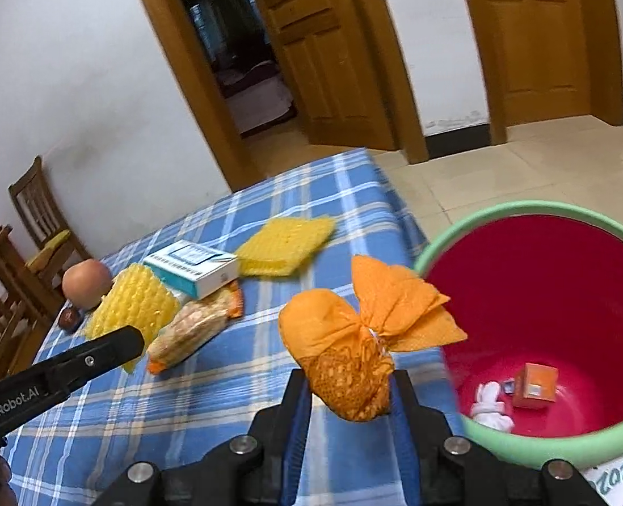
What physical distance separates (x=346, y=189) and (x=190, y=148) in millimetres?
1429

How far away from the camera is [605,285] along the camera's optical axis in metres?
0.247

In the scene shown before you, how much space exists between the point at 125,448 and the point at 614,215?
4.662 feet

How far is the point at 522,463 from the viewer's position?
13.1 cm

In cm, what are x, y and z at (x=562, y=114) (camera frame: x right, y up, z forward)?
(146.0, 89.0, 157.5)

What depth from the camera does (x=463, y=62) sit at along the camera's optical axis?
131.9cm

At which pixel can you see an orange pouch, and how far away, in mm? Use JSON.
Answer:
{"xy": [346, 346], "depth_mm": 116}

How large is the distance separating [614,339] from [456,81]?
1.479 meters

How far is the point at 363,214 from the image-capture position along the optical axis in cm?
32.5

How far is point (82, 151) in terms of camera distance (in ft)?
4.987

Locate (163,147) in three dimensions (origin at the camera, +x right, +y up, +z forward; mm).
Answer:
(-734, 531, 1566)

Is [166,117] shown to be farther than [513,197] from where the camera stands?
Yes

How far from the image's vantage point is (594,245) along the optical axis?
0.245 meters

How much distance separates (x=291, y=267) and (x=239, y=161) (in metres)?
1.495

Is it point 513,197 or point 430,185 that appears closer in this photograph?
point 513,197

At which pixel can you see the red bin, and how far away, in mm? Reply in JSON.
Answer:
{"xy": [573, 307], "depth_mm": 294}

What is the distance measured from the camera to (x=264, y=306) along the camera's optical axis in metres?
0.279

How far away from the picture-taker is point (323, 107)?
206.1 cm

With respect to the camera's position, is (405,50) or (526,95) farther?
(526,95)
